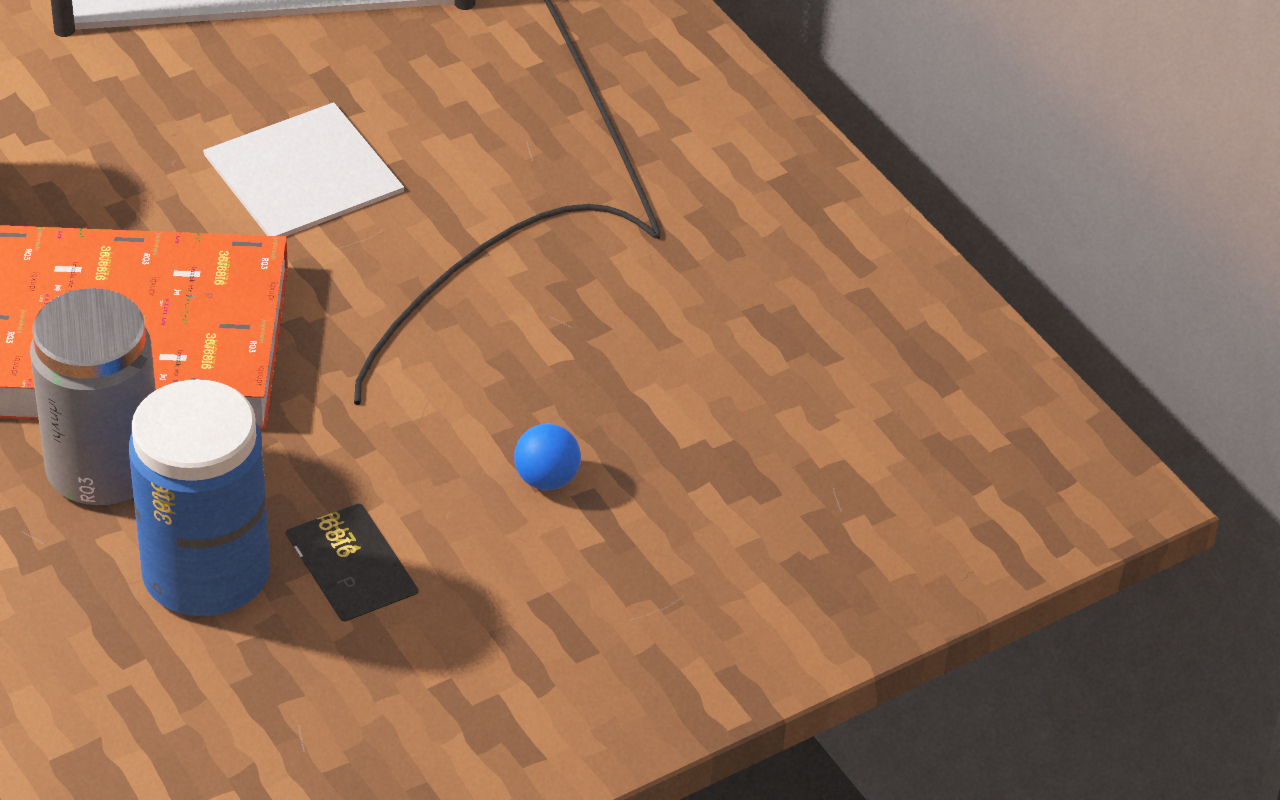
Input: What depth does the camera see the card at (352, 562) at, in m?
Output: 2.26 meters.
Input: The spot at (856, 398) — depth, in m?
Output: Looks like 2.38 meters.
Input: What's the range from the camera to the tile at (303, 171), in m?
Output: 2.51 meters from the camera.
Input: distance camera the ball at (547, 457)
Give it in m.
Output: 2.28 meters, roughly.
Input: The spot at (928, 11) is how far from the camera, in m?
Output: 2.58 meters.
